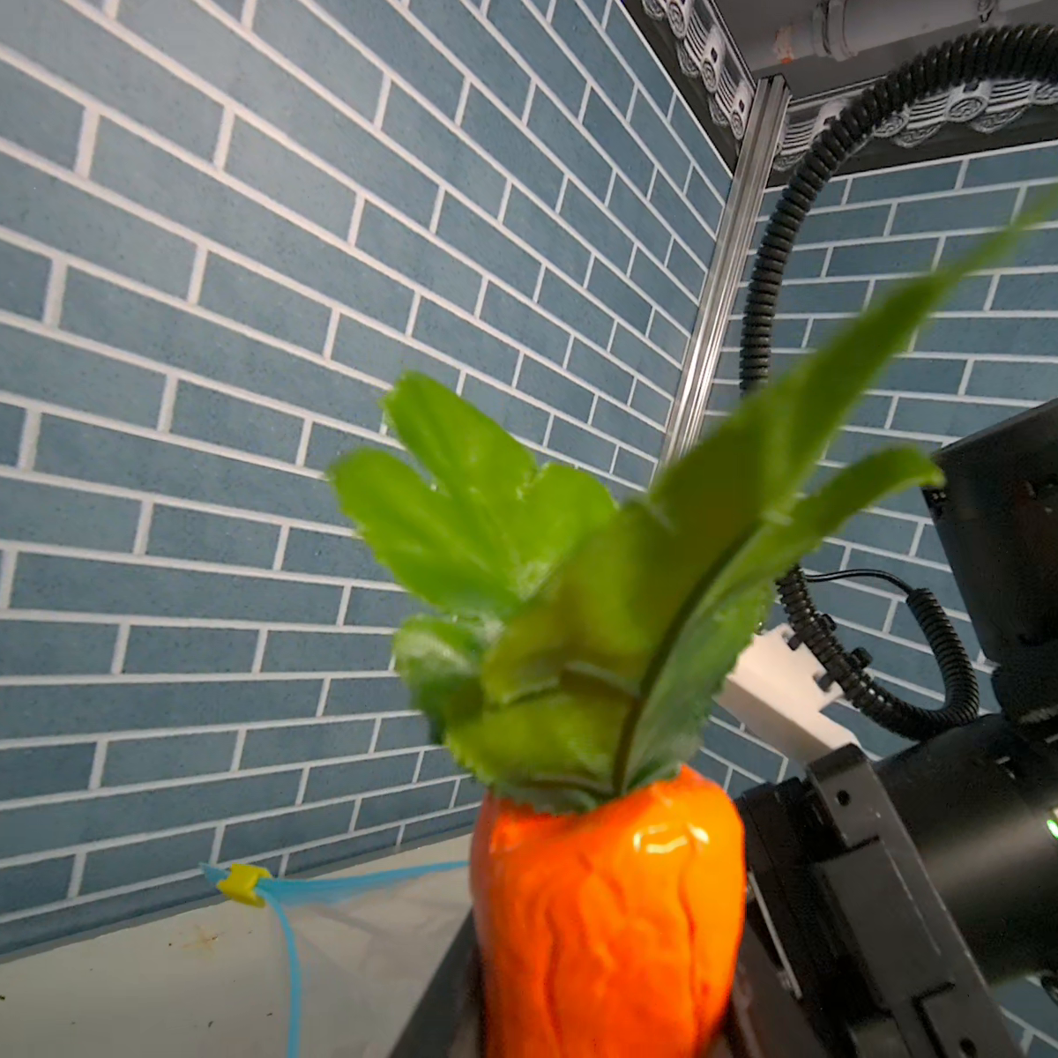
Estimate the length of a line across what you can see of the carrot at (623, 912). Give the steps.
Real size ≈ 3.1 cm
Edges: (475, 912), (742, 912)
Size in pixels = 742 − 475 = 267 px
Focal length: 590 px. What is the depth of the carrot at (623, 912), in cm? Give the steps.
Distance = focal length × real size / size in pixels = 590 × 3.1 / 267 = 6.9 cm
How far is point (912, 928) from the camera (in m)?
0.124
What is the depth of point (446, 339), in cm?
54.2
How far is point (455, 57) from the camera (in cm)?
47.9
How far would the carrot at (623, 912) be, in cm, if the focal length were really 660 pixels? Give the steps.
Distance = focal length × real size / size in pixels = 660 × 3.1 / 267 = 7.7 cm
